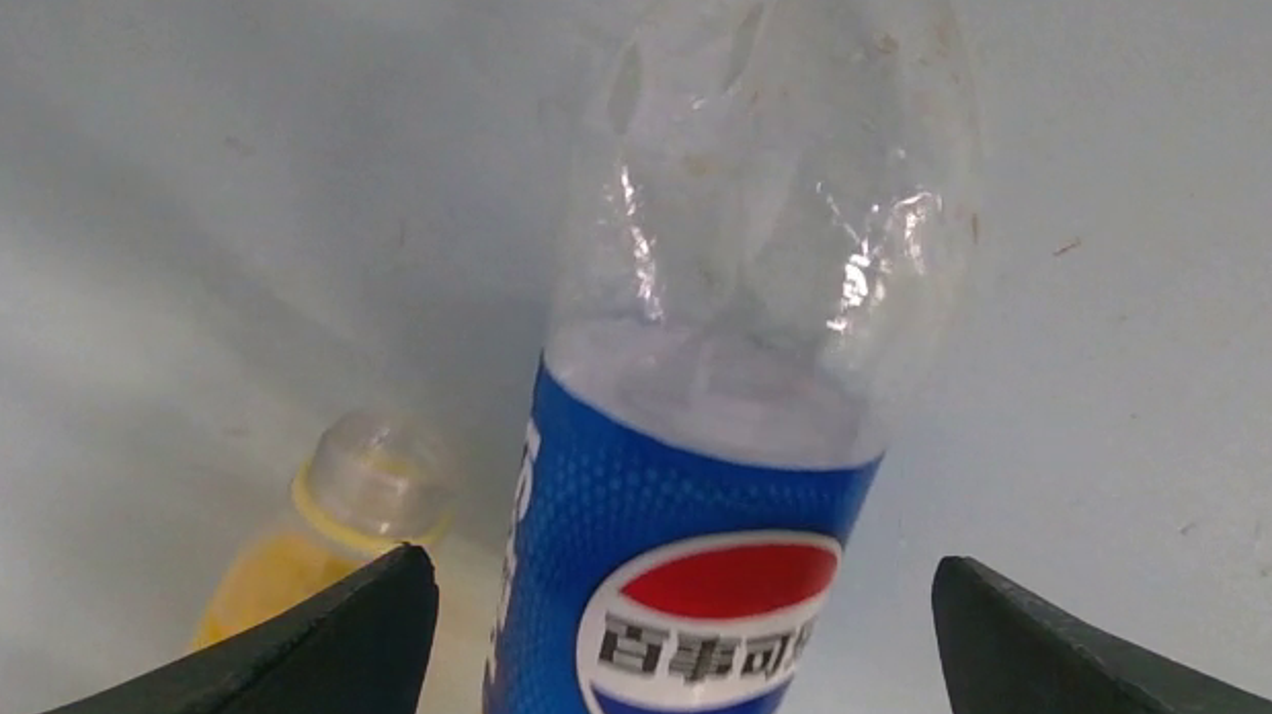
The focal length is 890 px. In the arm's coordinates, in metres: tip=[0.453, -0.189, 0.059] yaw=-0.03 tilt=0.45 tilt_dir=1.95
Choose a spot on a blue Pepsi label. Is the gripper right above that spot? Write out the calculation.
Blue Pepsi label: at (676, 544)
Going straight down, the gripper lands at: (676, 568)
Offset right in the image ≈ 0.002 m
Offset up in the image ≈ 0.010 m
Image right, in the arm's axes = (cos(yaw), sin(yaw)) = (cos(-0.03), sin(-0.03)) = (1.000, -0.030)
Image up, in the arm's axes = (-sin(yaw), cos(yaw)) = (0.030, 1.000)
Move = offset right · image right + offset up · image up = 0.002 · (1.000, -0.030) + 0.010 · (0.030, 1.000) = (0.002, 0.010) m
New position = tip + move = (0.453, -0.189) + (0.002, 0.010) = (0.455, -0.179) m
Distance to move = √(0.002² + 0.010²) = 0.010 m
Lined up (within 0.02 m)? 0.010 < 0.02, so yes
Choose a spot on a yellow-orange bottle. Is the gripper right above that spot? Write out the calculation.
Yellow-orange bottle: at (368, 497)
Going straight down, the gripper lands at: (676, 568)
Offset right in the image ≈ -0.064 m
Offset up in the image ≈ 0.000 m
Image right, in the arm's axes = (cos(yaw), sin(yaw)) = (cos(-0.03), sin(-0.03)) = (1.000, -0.030)
Image up, in the arm's axes = (-sin(yaw), cos(yaw)) = (0.030, 1.000)
Move = offset right · image right + offset up · image up = -0.064 · (1.000, -0.030) + 0.000 · (0.030, 1.000) = (-0.064, 0.002) m
New position = tip + move = (0.453, -0.189) + (-0.064, 0.002) = (0.389, -0.187) m
Distance to move = √((-0.064)² + 0.002²) = 0.064 m
Lined up (within 0.02 m)? 0.064 ≥ 0.02, so no
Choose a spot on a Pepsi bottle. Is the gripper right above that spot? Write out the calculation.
Pepsi bottle: at (772, 179)
Going straight down, the gripper lands at: (676, 568)
Offset right in the image ≈ 0.011 m
Offset up in the image ≈ 0.061 m
Image right, in the arm's axes = (cos(yaw), sin(yaw)) = (cos(-0.03), sin(-0.03)) = (1.000, -0.030)
Image up, in the arm's axes = (-sin(yaw), cos(yaw)) = (0.030, 1.000)
Move = offset right · image right + offset up · image up = 0.011 · (1.000, -0.030) + 0.061 · (0.030, 1.000) = (0.013, 0.061) m
New position = tip + move = (0.453, -0.189) + (0.013, 0.061) = (0.466, -0.128) m
Distance to move = √(0.013² + 0.061²) = 0.062 m
Lined up (within 0.02 m)? 0.062 ≥ 0.02, so no
